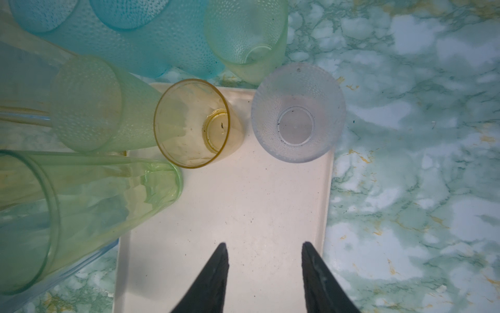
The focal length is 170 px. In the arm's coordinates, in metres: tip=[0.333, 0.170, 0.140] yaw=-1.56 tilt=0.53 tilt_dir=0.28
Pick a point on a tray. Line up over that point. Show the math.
Tray: pixel (252, 202)
Spot straight below the gripper: (276, 199)
Error right in the picture: about -0.030 m
Error up in the picture: about -0.006 m
Picture right, in the arm's axes = (cos(yaw), sin(yaw)) = (cos(-1.56), sin(-1.56)) = (0.011, -1.000)
Picture up, in the arm's axes = (-sin(yaw), cos(yaw)) = (1.000, 0.011)
Move = error right * picture right + error up * picture up = -0.030 * (0.011, -1.000) + (-0.006) * (1.000, 0.011) = (-0.006, 0.030) m
Target = tip + move = (0.333, 0.170) + (-0.006, 0.030) = (0.327, 0.200) m
Distance to move = sqrt((-0.006)^2 + 0.030^2) = 0.031 m
Lined up before the move (within 0.02 m)? 0.031 >= 0.02, so no
